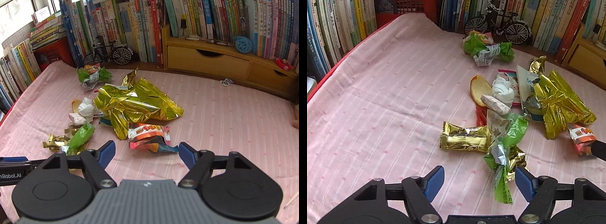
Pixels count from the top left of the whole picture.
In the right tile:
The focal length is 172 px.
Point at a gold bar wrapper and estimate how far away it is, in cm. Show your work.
Position in the image: (464, 139)
Edges: (464, 150), (466, 127)
Span in pixels = √((466 − 464)² + (150 − 127)²) = 23 px
Real span ≈ 3.2 cm
Distance = focal length × real span ÷ span in pixels = 172 × 3.2 ÷ 23 = 23.9 cm
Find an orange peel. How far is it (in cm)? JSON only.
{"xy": [479, 89], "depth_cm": 29.1}
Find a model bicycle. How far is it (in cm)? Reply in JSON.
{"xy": [498, 27], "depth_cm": 39.5}
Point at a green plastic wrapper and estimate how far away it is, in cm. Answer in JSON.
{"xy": [502, 185], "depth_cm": 19.1}
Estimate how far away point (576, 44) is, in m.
0.34
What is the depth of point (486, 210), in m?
0.20
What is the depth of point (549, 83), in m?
0.24
